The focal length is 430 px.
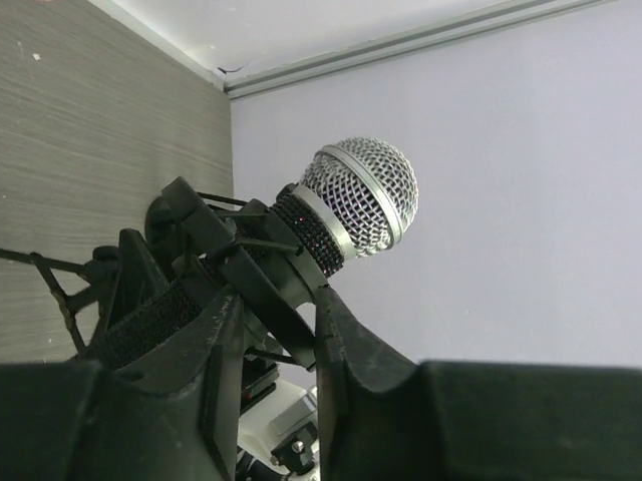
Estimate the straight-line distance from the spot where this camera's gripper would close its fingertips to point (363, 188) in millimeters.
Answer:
54

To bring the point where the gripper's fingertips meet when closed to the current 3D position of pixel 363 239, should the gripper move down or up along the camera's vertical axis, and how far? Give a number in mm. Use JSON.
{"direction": "up", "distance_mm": 19}

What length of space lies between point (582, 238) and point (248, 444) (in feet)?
1.870

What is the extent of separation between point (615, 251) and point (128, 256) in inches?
24.45

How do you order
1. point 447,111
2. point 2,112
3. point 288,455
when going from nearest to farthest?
point 288,455
point 2,112
point 447,111

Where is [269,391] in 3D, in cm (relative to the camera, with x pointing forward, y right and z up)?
(26.1, -3.2, -9.2)

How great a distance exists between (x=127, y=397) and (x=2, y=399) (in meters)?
0.012

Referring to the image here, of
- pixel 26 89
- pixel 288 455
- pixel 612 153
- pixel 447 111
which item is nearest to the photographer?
pixel 288 455

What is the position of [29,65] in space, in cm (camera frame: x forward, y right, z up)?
(42.9, -30.7, 18.5)

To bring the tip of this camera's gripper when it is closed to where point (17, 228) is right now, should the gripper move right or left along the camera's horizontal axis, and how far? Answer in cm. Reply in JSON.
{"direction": "left", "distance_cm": 28.5}

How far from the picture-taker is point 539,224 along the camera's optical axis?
64.7 centimetres

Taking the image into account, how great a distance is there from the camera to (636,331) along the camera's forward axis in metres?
0.593

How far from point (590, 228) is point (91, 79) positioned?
68.4 cm

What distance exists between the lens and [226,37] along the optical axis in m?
0.685

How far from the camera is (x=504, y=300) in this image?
65.2 centimetres

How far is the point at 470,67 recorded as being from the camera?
700 millimetres

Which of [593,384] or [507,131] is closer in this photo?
[593,384]

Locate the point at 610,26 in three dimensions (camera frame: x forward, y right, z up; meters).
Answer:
(0.641, 0.404, 0.300)

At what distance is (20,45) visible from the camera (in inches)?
16.60

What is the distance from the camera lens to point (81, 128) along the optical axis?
0.485m

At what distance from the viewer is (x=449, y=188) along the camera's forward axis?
27.29 inches

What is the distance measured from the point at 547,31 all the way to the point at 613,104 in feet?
0.475

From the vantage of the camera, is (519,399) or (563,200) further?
(563,200)

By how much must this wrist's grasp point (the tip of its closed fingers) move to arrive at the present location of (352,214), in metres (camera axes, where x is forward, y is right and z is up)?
(0.022, 0.027, 0.029)

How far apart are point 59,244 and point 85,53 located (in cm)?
23.8

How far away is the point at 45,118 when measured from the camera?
1.450 feet

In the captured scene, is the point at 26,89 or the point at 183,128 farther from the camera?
the point at 183,128
